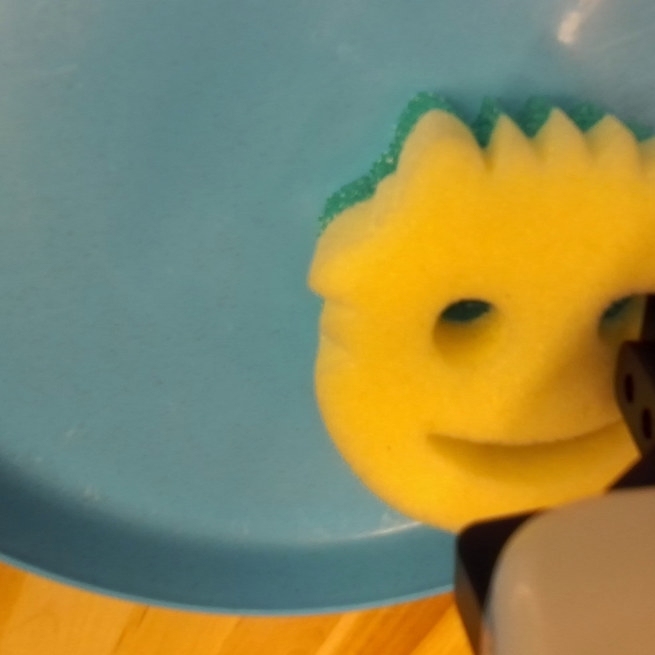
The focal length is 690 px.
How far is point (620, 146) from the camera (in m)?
0.13
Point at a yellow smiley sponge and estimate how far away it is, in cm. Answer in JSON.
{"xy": [510, 224], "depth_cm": 13.5}
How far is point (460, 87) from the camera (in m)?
0.15
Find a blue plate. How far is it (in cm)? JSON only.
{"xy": [74, 157], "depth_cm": 15.3}
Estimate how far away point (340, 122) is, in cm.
15.6
